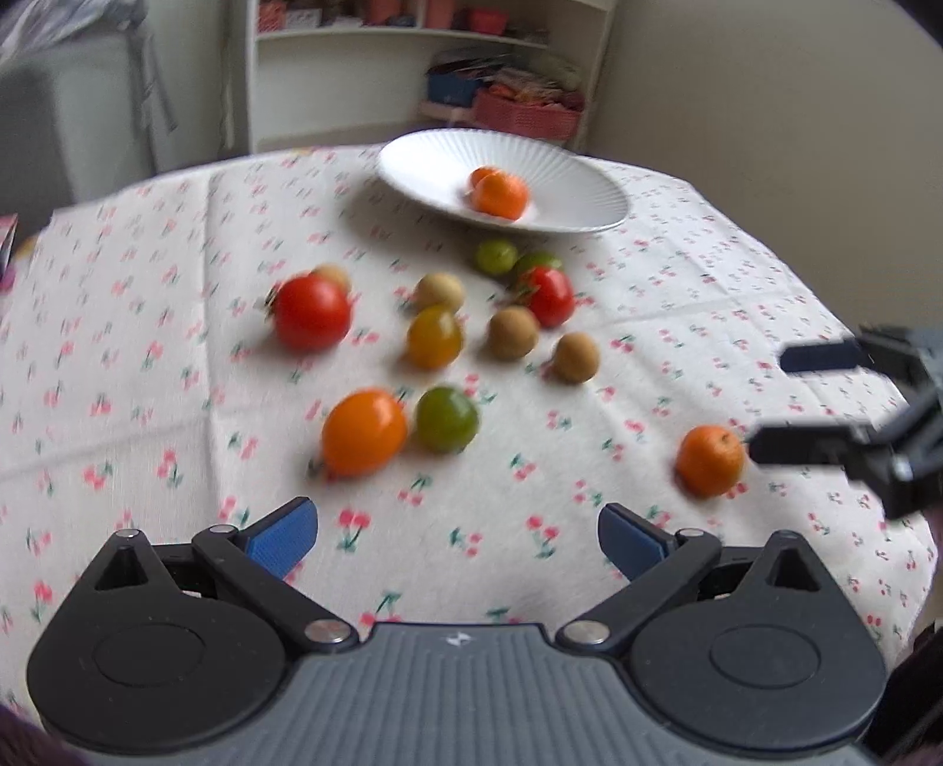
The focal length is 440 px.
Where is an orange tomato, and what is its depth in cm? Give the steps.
Position in the image: (362, 431)
Edges: (333, 407), (387, 463)
Size in pixels = √((387 - 333)² + (463 - 407)²) = 78 px
Real size ≈ 3.0 cm
Depth = focal length · real size / size in pixels = 440 · 3.0 / 78 = 16.9 cm
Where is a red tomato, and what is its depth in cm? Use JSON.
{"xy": [312, 311], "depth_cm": 19.5}
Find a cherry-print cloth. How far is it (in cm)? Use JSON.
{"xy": [147, 412], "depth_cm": 17.6}
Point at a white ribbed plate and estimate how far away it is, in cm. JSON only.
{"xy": [547, 158], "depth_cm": 37.8}
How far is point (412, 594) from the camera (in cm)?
14.8
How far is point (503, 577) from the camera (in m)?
0.16
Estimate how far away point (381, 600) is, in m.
0.14
